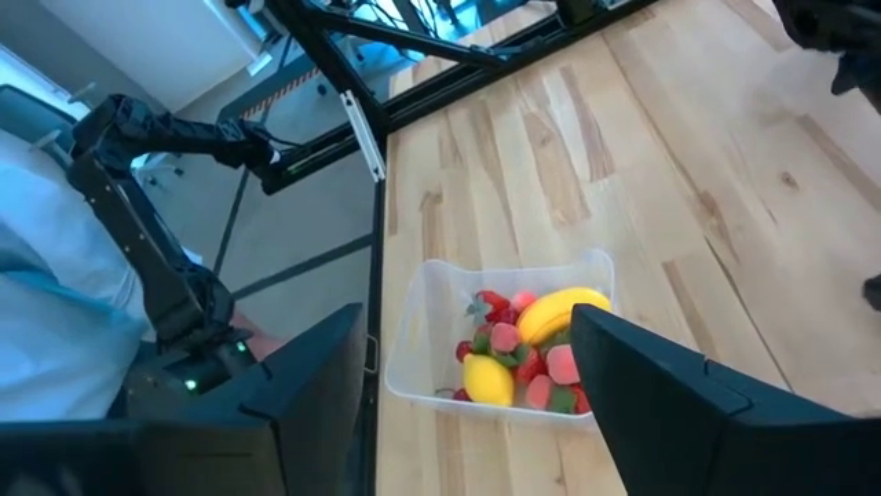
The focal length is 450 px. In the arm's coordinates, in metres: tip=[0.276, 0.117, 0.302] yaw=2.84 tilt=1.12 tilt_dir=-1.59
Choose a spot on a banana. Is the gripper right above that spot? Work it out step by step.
Banana: at (554, 313)
Spot straight below the gripper: below the image
Offset right in the image ≈ -0.051 m
Offset up in the image ≈ 0.158 m
Image right, in the arm's axes = (cos(yaw), sin(yaw)) = (cos(2.84), sin(2.84)) = (-0.955, 0.297)
Image up, in the arm's axes = (-sin(yaw), cos(yaw)) = (-0.297, -0.955)
Move = offset right * image right + offset up * image up = -0.051 * (-0.955, 0.297) + 0.158 * (-0.297, -0.955) = (0.002, -0.166) m
Target = tip + move = (0.276, 0.117) + (0.002, -0.166) = (0.278, -0.049) m
Distance to move = sqrt(0.002^2 + (-0.166)^2) = 0.166 m
Lined up (within 0.02 m)? 0.166 >= 0.02, so no
